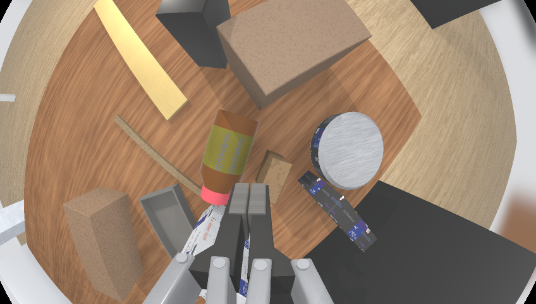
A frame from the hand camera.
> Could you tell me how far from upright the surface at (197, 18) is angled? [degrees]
0 degrees
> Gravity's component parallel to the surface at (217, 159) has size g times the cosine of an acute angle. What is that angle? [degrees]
77 degrees
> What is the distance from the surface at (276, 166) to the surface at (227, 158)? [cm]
4.6 cm
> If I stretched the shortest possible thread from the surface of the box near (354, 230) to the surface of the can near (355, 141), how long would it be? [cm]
0.6 cm
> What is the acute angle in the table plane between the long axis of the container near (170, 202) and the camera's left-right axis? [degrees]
71 degrees
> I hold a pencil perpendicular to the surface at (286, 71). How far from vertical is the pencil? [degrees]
0 degrees
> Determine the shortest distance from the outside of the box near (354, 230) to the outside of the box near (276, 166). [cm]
3.0 cm
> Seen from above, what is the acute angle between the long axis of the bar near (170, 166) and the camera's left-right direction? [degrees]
38 degrees
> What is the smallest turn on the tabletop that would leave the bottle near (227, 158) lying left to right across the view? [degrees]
72 degrees
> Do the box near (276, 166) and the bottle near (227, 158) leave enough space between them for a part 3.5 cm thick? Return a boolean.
false
